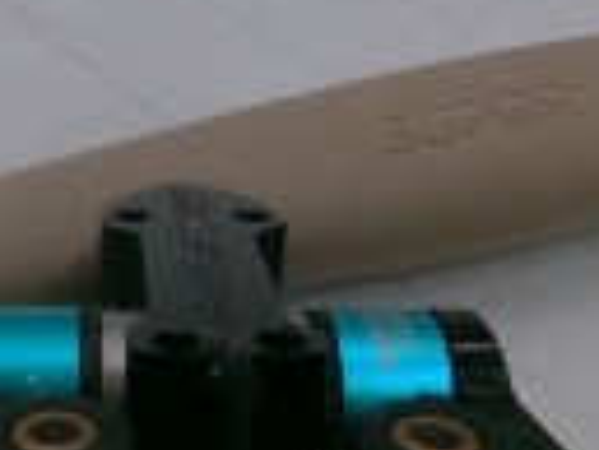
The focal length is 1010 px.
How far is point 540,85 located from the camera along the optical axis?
5.02 inches

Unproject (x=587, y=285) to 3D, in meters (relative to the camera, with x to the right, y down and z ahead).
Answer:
(0.034, 0.007, 0.131)

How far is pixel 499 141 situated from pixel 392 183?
0.02m

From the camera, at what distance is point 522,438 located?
0.245 feet

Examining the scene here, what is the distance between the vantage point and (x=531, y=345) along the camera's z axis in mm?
126

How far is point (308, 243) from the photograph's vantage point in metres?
0.11

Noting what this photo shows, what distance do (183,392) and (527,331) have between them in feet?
0.22

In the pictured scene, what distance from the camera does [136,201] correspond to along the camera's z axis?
3.60 inches

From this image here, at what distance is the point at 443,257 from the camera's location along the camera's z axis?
0.395 feet

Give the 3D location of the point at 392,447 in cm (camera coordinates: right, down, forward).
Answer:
(0.6, 1.5, 6.9)

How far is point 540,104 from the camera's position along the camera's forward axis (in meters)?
0.13

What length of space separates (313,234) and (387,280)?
0.01 meters

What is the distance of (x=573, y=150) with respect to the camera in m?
0.13

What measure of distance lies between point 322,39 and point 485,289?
0.138 ft

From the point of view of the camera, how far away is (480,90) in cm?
12.2

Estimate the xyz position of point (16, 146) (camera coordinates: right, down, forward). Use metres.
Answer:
(-0.037, -0.010, 0.127)
